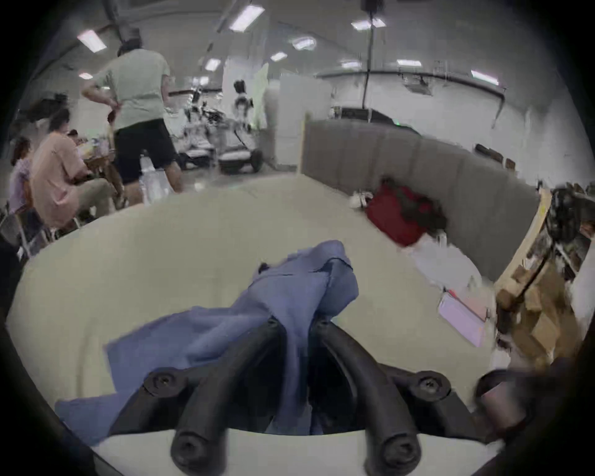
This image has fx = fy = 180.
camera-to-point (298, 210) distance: 58.9 cm.
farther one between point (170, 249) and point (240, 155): Point (240, 155).
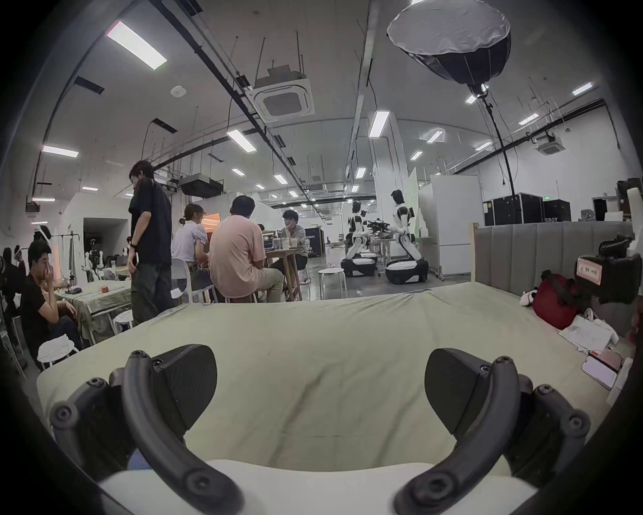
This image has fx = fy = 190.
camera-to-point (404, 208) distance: 274.2 cm.
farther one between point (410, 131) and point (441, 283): Point (410, 131).
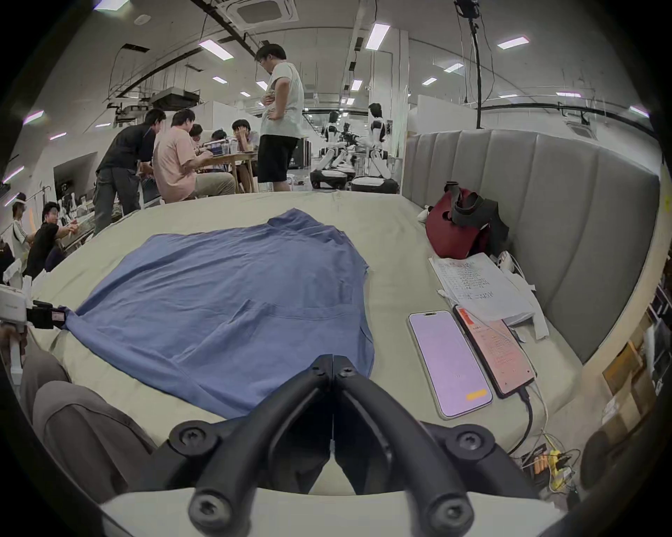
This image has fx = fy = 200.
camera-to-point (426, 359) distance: 21.4 cm.
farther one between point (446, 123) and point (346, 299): Point (446, 123).
